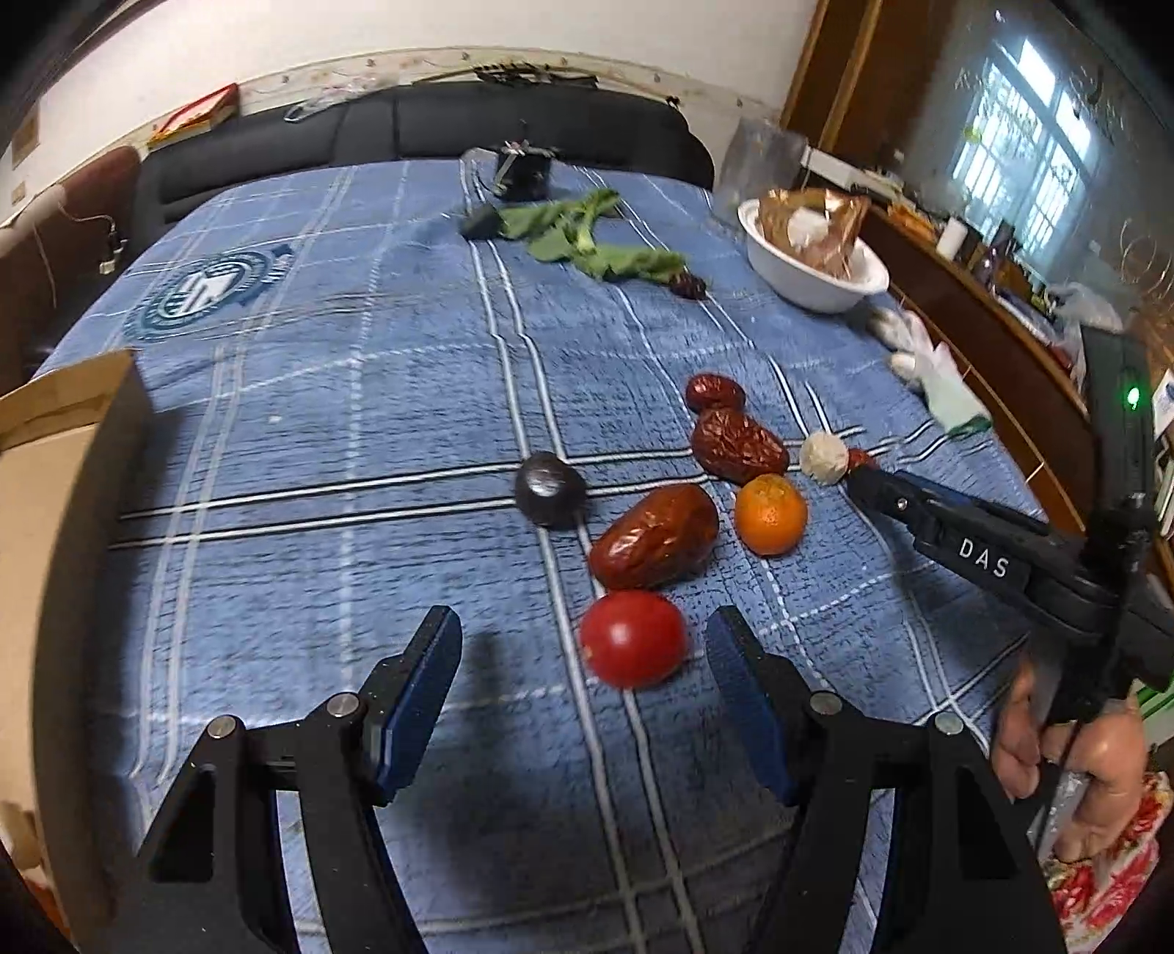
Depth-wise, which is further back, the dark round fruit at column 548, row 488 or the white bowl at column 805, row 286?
the white bowl

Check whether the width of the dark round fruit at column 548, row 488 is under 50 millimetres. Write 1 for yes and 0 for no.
1

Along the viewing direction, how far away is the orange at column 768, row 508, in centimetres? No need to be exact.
16 centimetres

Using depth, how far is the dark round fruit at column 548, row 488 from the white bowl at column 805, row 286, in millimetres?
292 millimetres

